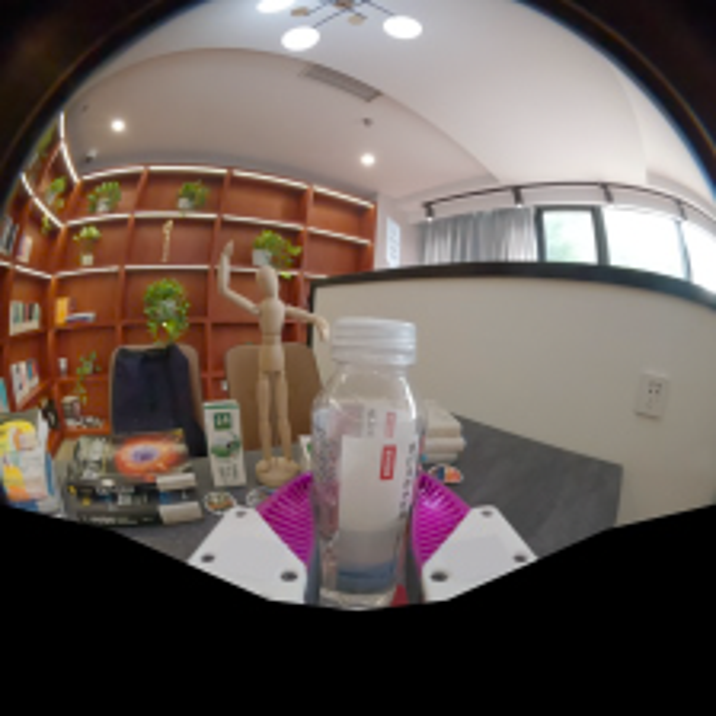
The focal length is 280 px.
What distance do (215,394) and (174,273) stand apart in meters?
1.11

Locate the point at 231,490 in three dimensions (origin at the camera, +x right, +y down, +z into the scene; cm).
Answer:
(-19.2, 20.1, 35.1)

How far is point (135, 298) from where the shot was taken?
168.8cm

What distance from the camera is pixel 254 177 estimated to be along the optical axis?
193.8 cm

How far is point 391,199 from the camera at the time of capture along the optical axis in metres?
2.79

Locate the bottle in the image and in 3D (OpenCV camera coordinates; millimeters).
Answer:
[365,449], at (2, 32, 93)

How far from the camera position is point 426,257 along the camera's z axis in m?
3.08

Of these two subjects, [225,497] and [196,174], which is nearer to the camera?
[225,497]

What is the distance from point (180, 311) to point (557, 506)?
7.561ft

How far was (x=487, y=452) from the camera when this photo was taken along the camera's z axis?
51.7 centimetres

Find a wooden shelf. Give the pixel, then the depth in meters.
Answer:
(161,257), 1.752 meters

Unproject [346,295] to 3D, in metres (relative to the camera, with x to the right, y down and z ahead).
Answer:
(-0.056, -0.260, 1.178)

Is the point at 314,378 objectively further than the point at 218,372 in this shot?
No

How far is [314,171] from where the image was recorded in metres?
2.19

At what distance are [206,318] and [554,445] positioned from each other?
7.534ft

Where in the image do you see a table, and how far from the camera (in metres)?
[538,474], 0.406 metres

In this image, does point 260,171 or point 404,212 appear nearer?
point 260,171

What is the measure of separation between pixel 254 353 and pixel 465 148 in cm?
206.7

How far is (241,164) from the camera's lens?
1.84 metres

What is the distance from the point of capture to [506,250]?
229.2 cm
